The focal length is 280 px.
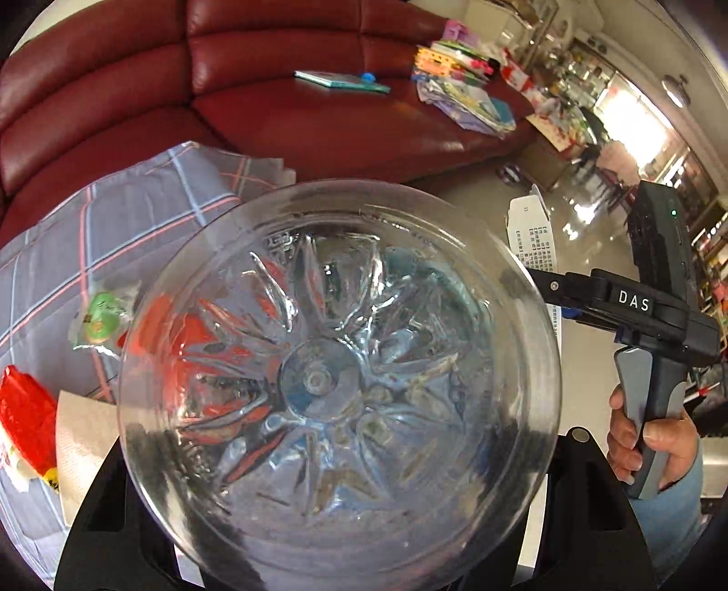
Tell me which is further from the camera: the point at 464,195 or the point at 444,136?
the point at 464,195

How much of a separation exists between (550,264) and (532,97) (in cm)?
191.2

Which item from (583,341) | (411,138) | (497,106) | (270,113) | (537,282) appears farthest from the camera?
(583,341)

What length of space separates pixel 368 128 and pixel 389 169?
131mm

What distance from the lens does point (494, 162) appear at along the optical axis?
117.2cm

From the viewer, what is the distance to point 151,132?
1.542 ft

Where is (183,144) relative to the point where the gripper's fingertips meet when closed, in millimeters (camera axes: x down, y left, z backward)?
(-292, 293, -228)

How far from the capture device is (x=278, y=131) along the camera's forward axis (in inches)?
21.09

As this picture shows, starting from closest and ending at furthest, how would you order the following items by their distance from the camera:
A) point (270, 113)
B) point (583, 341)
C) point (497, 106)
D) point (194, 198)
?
1. point (194, 198)
2. point (270, 113)
3. point (497, 106)
4. point (583, 341)

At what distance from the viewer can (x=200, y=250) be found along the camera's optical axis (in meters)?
0.139

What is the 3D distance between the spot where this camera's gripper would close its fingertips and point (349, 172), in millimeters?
526

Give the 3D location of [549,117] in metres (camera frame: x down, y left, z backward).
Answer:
(-1.118, -1.218, -1.170)

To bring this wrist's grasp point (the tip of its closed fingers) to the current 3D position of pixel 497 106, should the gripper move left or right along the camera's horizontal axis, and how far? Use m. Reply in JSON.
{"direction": "right", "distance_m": 0.590}

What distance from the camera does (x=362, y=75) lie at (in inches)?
35.96

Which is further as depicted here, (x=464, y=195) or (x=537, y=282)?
(x=464, y=195)

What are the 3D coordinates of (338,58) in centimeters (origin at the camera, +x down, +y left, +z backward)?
(-93.5, 6.8, -80.9)

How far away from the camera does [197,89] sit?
58.7cm

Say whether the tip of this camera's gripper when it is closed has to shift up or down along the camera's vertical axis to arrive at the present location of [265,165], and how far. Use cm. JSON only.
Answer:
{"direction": "up", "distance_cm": 27.4}

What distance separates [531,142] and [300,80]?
54.64 inches

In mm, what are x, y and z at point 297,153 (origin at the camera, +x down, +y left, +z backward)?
(-292, 118, -514)

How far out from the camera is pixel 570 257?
1.394m

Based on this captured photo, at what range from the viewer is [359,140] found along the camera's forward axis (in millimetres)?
596

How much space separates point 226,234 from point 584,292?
0.195 metres

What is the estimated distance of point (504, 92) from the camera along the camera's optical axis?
3.629 ft

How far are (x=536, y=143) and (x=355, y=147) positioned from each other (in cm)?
146.2

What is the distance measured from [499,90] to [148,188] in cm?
168.7

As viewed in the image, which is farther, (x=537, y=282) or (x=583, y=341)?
(x=583, y=341)
